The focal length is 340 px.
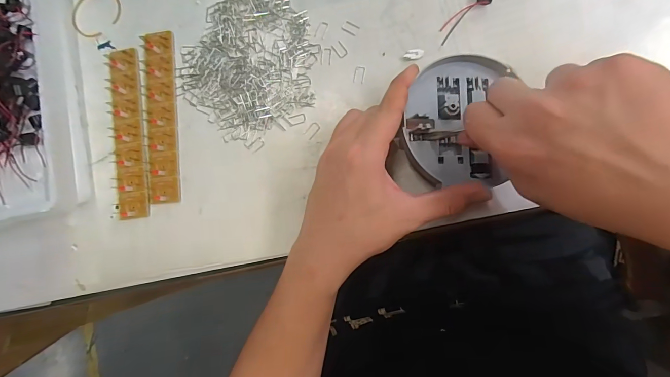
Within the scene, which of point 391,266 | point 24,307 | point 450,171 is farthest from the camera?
point 391,266

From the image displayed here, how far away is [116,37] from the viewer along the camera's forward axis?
35.0 cm

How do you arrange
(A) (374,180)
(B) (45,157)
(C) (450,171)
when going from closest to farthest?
(A) (374,180) → (C) (450,171) → (B) (45,157)

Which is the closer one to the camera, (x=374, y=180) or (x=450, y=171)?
(x=374, y=180)

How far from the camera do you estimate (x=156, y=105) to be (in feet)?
1.086

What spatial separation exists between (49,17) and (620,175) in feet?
1.560

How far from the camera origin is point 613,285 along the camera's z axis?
1.283 feet

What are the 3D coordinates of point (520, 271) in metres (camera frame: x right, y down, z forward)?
(0.208, 0.093, 0.386)

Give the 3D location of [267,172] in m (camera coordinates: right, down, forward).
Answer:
(-0.062, -0.015, 0.318)

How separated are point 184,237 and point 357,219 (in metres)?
0.177

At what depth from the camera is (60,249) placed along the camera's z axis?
34.0 cm

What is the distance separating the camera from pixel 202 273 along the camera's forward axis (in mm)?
313

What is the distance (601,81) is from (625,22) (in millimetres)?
164

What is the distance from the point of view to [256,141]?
321mm

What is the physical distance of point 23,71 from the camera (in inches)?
12.86

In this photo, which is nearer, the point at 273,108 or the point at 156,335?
the point at 273,108

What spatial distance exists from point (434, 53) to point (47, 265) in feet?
1.377

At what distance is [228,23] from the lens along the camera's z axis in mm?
332

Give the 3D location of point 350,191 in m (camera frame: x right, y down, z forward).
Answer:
(0.011, 0.002, 0.239)

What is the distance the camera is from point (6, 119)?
30.2cm

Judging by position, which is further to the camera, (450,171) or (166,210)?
(166,210)

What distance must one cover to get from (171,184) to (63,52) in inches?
6.89

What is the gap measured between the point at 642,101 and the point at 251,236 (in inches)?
11.21
